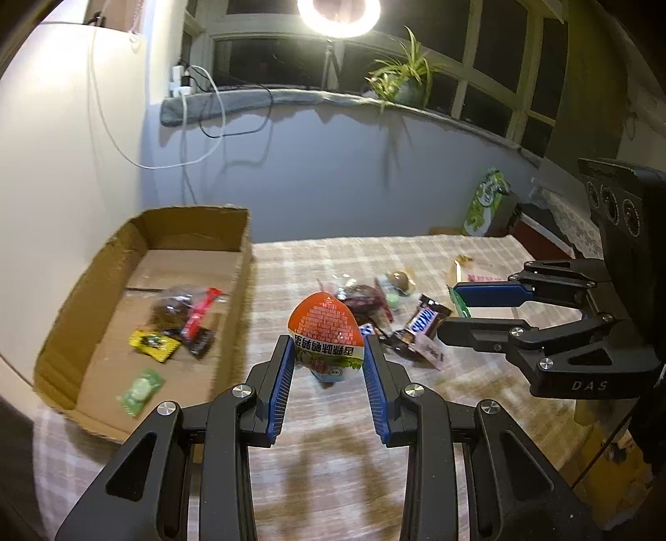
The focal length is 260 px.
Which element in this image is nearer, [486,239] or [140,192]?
[486,239]

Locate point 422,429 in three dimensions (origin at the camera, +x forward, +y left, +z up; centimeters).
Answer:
(6.0, -2.7, -4.3)

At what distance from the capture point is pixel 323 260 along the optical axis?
32.9 cm

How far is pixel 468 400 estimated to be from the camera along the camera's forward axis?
199mm

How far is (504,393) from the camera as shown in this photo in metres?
0.204

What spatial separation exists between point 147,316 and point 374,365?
0.242m

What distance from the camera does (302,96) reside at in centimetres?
53.7

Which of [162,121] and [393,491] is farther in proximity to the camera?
[162,121]

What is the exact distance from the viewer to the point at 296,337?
0.119 meters

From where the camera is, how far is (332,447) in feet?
0.535

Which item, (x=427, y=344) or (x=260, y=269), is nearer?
(x=427, y=344)

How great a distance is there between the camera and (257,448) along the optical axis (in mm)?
153

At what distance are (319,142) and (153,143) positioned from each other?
0.464 metres

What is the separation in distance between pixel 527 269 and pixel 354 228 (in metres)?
0.736

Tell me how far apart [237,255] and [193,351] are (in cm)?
14.5

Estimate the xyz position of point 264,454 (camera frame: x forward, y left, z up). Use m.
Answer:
(0.151, 0.047, -0.130)

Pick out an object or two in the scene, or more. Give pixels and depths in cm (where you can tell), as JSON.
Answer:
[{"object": "small white packet", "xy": [431, 354], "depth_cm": 22.4}, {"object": "open cardboard box", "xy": [83, 291]}, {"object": "orange egg-shaped snack pack", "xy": [326, 333], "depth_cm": 11.6}]

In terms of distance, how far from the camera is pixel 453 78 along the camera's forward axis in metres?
1.182
